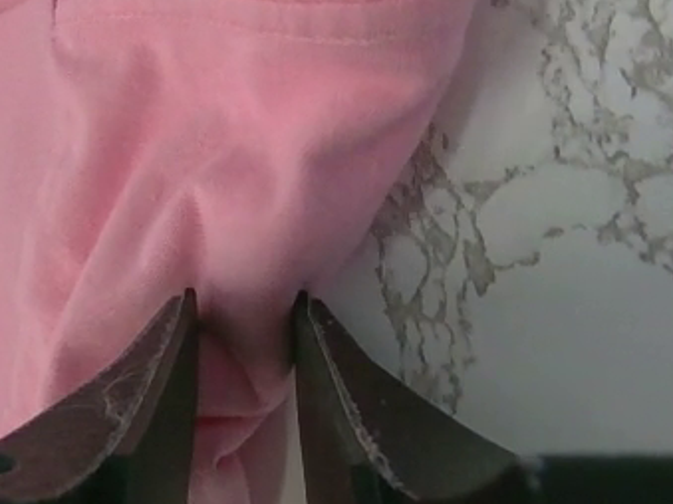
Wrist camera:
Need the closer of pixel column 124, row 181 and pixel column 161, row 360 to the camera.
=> pixel column 161, row 360
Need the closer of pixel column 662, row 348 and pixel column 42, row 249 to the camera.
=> pixel column 662, row 348
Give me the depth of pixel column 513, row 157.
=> 13.4 cm
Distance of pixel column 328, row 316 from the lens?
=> 13.3 cm
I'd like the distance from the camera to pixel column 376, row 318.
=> 14.8 cm
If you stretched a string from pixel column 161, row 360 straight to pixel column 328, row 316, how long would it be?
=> 3.5 cm
